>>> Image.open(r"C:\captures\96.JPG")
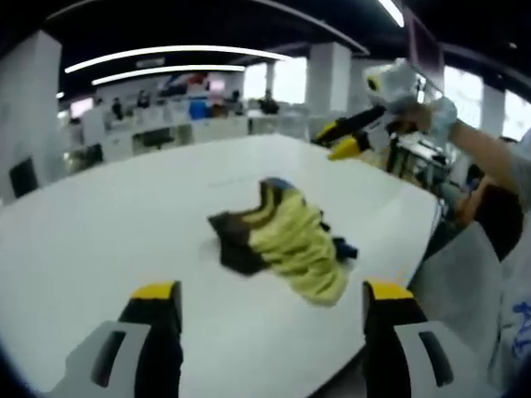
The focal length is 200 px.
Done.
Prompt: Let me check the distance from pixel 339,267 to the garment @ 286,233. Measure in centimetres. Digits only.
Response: 11.5

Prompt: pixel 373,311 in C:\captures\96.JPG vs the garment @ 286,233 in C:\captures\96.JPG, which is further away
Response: garment @ 286,233 in C:\captures\96.JPG

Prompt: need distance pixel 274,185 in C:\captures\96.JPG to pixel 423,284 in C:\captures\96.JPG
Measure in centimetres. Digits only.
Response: 38.0

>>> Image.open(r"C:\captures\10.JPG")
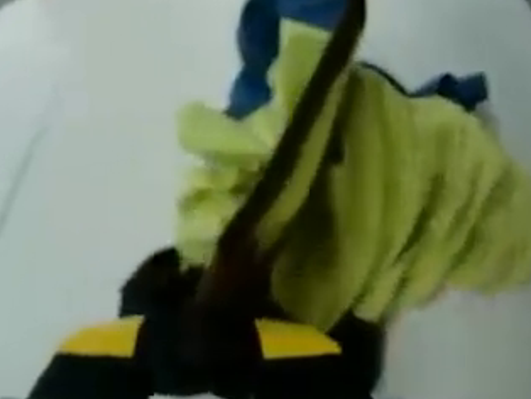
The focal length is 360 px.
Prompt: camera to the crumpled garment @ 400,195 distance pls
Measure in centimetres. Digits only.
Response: 17.1

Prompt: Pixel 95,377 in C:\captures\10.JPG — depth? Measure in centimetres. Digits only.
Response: 7.4

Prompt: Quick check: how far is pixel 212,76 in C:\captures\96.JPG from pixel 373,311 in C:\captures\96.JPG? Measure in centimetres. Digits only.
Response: 658.1

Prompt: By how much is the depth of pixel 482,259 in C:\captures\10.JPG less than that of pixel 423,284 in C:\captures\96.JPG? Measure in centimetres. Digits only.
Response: 9.1

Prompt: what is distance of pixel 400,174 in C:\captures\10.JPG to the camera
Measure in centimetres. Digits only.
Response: 17.0

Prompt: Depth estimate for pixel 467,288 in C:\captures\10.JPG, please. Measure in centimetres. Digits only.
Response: 18.3

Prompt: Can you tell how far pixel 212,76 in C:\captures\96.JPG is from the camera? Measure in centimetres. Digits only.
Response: 513.5

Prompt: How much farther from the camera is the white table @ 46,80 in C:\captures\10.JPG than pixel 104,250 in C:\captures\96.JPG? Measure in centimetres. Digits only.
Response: 10.3

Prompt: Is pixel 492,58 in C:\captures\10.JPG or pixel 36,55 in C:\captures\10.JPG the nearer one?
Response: pixel 492,58 in C:\captures\10.JPG

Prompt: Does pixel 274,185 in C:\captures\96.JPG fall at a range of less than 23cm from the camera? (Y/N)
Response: N

